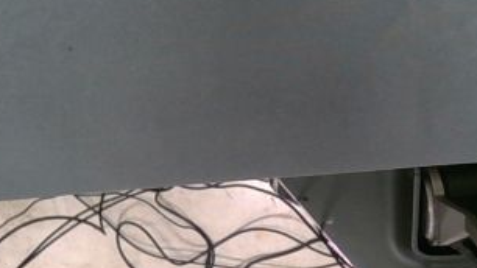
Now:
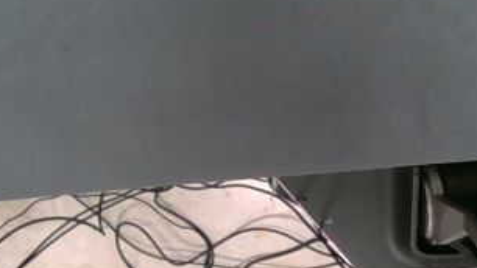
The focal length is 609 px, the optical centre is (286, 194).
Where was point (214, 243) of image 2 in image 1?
[214, 243]
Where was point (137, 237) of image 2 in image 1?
[138, 237]
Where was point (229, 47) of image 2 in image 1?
[233, 48]
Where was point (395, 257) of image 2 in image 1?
[395, 258]
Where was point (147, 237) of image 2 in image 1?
[147, 236]
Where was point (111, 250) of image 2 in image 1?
[112, 249]
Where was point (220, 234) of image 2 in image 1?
[221, 234]
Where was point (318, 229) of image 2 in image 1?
[319, 230]
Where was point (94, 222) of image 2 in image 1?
[95, 221]
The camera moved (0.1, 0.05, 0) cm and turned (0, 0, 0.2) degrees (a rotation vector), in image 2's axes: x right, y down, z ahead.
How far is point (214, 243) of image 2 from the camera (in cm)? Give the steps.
Match in image 1: (214, 243)
Lens distortion: small
Corrected for the turn = (214, 243) rotated by (0, 0, -0.2) degrees = (214, 243)
Shift in x = 214 − 214 = 0 px, too small to triangulate
Depth by eye ≈ 134.8 cm
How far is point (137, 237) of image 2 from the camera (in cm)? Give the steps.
Match in image 1: (138, 237)
Lens distortion: small
Corrected for the turn = (138, 237) rotated by (0, 0, -0.2) degrees = (138, 238)
Shift in x = 138 − 137 = 1 px, too small to triangulate
Depth by eye ≈ 133.2 cm
